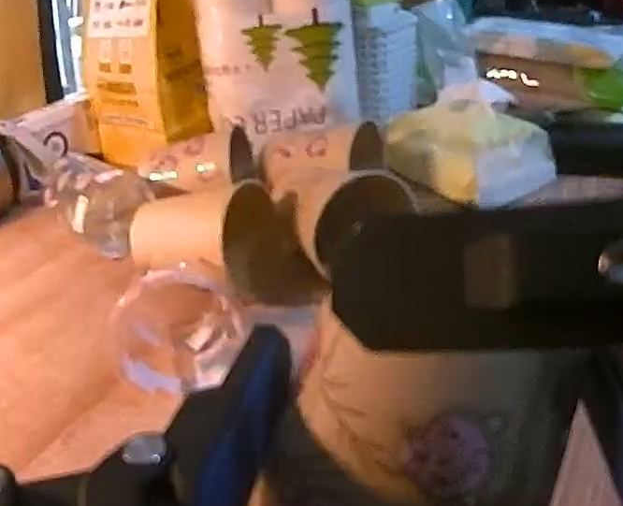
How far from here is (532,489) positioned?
9.9 cm

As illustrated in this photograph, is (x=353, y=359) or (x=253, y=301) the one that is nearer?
(x=353, y=359)

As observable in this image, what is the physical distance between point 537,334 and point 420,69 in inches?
23.14

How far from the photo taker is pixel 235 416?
9.8 centimetres

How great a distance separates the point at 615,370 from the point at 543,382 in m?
0.014

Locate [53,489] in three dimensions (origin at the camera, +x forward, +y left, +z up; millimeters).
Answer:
(85, 46, -40)

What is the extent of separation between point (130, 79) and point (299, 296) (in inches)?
12.40

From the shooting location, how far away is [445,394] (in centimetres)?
9.8

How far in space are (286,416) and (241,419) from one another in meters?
0.015

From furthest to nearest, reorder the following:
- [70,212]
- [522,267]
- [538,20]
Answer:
[538,20] > [70,212] > [522,267]

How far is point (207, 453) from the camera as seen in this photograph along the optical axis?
0.291 ft

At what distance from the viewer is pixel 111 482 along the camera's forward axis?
81 mm

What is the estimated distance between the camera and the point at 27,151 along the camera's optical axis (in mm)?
503

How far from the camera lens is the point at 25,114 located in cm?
56.2

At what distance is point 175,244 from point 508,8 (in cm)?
175.7

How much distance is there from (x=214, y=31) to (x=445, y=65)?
10.31 inches

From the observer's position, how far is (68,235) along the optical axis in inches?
18.40

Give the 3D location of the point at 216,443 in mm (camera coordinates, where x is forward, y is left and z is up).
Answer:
(91, 17, -31)

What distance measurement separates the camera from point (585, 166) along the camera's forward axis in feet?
1.502

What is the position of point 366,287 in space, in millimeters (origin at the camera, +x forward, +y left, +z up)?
(80, -8, -5)

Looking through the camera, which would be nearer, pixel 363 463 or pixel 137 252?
pixel 363 463

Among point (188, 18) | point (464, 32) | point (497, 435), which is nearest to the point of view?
point (497, 435)

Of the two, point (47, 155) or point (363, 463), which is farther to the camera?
point (47, 155)
